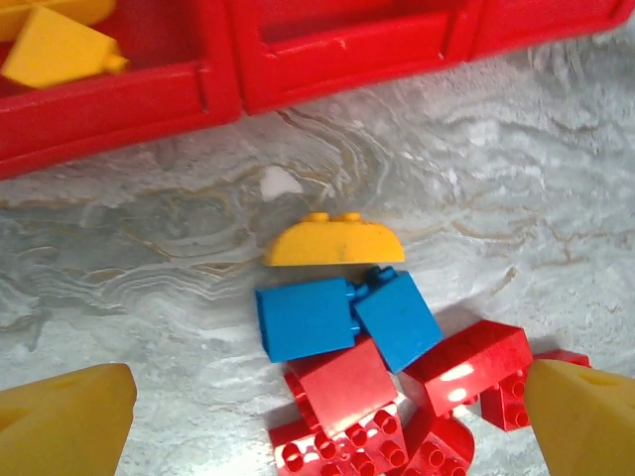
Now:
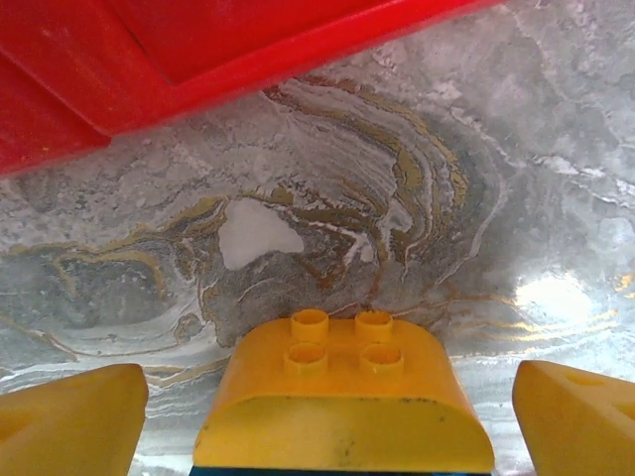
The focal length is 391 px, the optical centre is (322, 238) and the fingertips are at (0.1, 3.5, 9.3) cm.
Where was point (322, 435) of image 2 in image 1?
[333, 245]
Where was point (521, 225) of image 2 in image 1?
[396, 180]
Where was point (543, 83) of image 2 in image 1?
[393, 123]
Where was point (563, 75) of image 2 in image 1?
[400, 120]
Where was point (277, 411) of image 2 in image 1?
[312, 233]
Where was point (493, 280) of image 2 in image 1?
[388, 206]
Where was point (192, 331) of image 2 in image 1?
[242, 238]
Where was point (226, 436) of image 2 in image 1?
[289, 247]
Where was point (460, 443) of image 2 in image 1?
[389, 245]
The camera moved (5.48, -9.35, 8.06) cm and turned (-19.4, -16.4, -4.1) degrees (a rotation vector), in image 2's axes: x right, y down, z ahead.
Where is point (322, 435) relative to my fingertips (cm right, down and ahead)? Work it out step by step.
In image 1: (333, 245)
Lens distortion: small
Without the rotation = (333, 245) rotated by (19.4, 16.4, 4.1) degrees = (459, 109)
Disparity in y = 109 - 435 = -326 px
Pixels from centre = 109 - 238 = -129 px
Depth = (focal length * move down - pixels from centre * move ahead) / disparity = (391 * (-9.35) - (-129) * 8.06) / (-326) = (-3655.85 - (-1039.74)) / (-326) = -2616.11 / (-326) = 8.0 cm
Right of the camera = (x - centre x) * depth / focal length = (322 - 322) * 8.0 / 391 = 0.0 cm
Down from the camera = (y - centre y) * depth / focal length = (435 - 238) * 8.0 / 391 = 4.0 cm
Offset = (right, down, depth) - fingertips = (0.0, 4.0, 8.0) - (0.1, 3.5, 9.3) = (-0.1, 0.5, -1.3) cm
Between the fingers? yes
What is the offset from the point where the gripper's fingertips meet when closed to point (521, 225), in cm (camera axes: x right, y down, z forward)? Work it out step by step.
In image 1: (396, 180)
Lens distortion: small
Without the rotation = (396, 180) rotated by (19.4, 16.4, 4.1) degrees = (552, 26)
Disparity in y = 26 - 225 = -199 px
Pixels from centre = 26 - 238 = -212 px
Depth = (focal length * move down - pixels from centre * move ahead) / disparity = (391 * (-9.35) - (-212) * 8.06) / (-199) = (-3655.85 - (-1708.72)) / (-199) = -1947.13 / (-199) = 9.8 cm
Right of the camera = (x - centre x) * depth / focal length = (521 - 322) * 9.8 / 391 = 5.0 cm
Down from the camera = (y - centre y) * depth / focal length = (225 - 238) * 9.8 / 391 = -0.3 cm
Offset = (right, down, depth) - fingertips = (5.0, -0.3, 9.8) - (0.1, 3.5, 9.3) = (4.9, -3.8, 0.5) cm
Between the fingers? no
